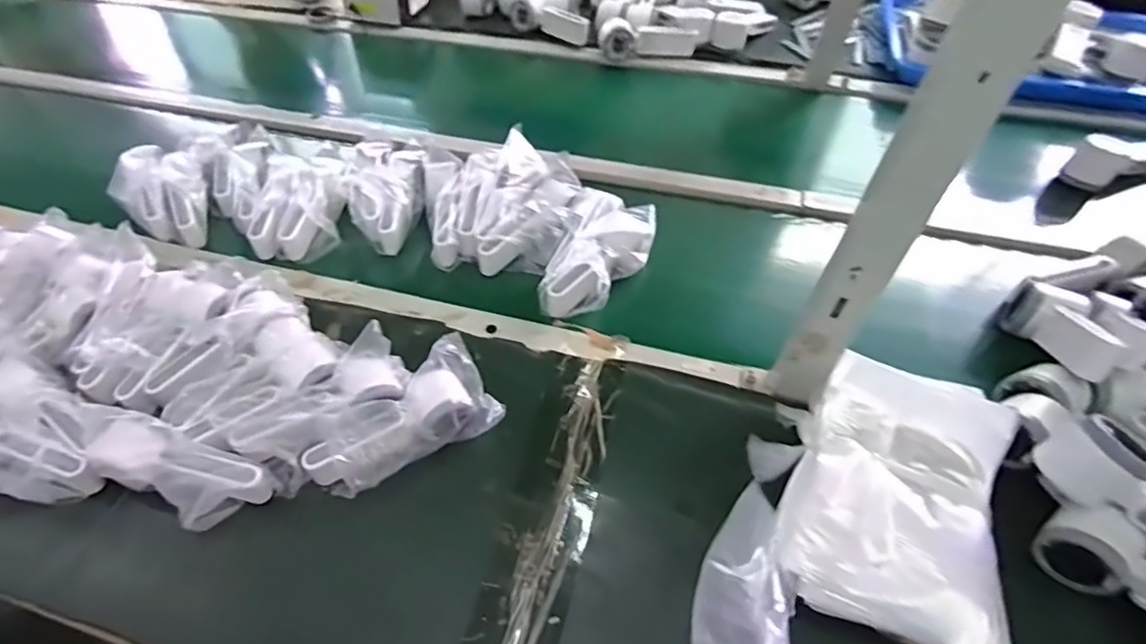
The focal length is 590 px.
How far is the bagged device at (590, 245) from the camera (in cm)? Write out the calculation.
Edges: (615, 195), (557, 318)
Physical size: about 16.4 cm
Apparent size = sqrt((615 - 557)^2 + (318 - 195)^2) = 136 px
Distance = focal length * physical size / apparent size = 590 * 16.4 / 136 = 71.1 cm
